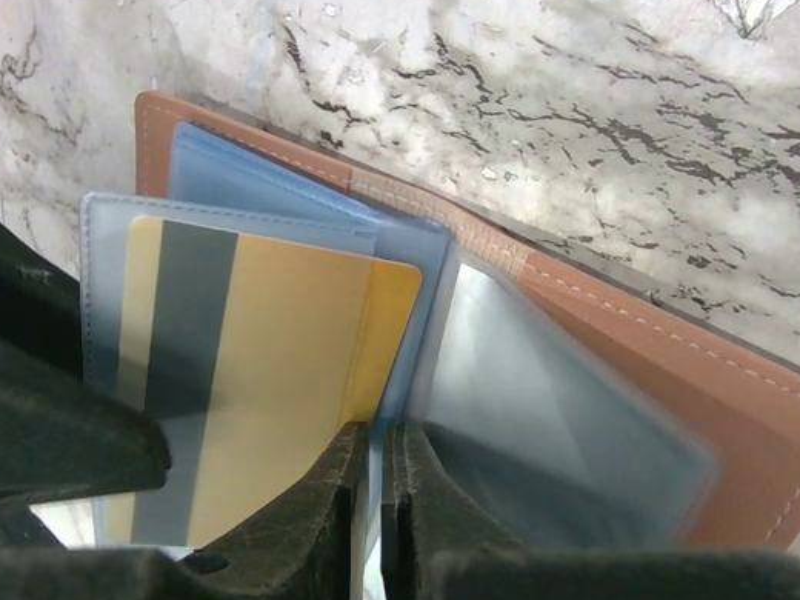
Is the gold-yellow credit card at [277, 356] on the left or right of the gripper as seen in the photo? Left.
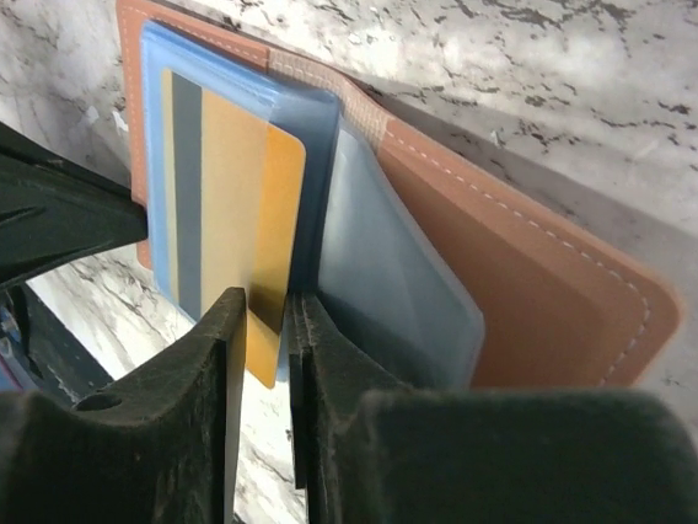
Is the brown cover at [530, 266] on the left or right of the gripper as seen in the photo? Right.
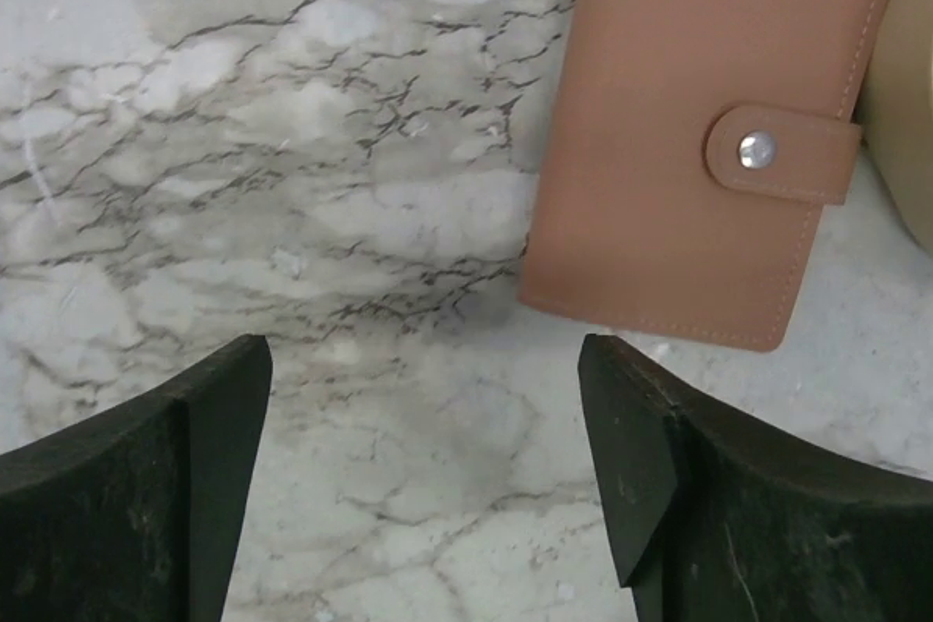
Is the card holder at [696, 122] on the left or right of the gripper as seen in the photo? Right.
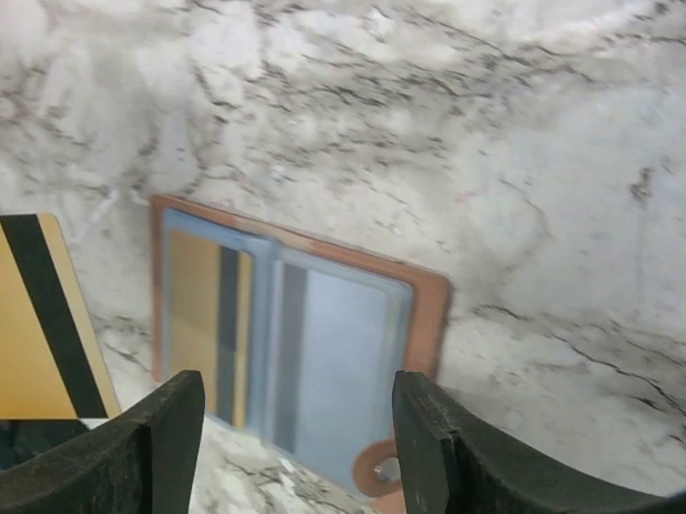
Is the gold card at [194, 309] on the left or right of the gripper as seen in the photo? Left.
